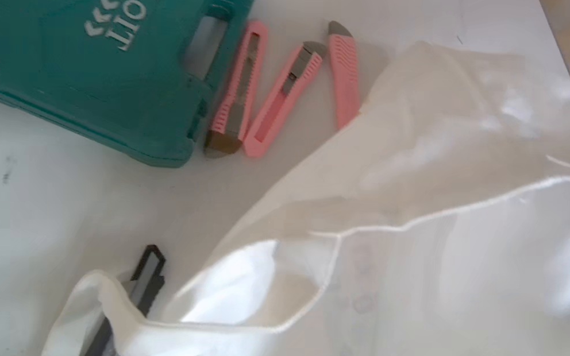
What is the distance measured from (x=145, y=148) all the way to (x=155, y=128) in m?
0.02

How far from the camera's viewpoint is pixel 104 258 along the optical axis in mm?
328

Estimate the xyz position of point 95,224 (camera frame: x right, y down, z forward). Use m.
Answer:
(-0.159, 0.037, 0.333)

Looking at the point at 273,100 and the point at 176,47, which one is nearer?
the point at 176,47

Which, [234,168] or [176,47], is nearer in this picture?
[176,47]

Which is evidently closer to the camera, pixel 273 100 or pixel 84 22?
pixel 84 22

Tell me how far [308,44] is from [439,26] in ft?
0.73

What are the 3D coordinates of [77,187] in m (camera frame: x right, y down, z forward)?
(-0.175, 0.007, 0.334)

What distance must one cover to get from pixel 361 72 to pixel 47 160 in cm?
34.0

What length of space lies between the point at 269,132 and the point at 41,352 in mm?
257

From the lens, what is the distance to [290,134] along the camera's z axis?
416 millimetres

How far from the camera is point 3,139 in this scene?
0.33 m

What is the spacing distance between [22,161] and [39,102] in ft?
0.19

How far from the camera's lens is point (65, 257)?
31.9 cm

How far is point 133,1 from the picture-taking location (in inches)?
13.16

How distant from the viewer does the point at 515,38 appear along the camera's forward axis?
0.59 meters

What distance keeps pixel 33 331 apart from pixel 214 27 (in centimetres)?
29.7

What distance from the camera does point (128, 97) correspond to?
0.31 meters

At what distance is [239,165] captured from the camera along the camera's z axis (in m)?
0.39

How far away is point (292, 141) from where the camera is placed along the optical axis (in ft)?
1.36

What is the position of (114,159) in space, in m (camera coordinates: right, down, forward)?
(-0.150, -0.016, 0.350)
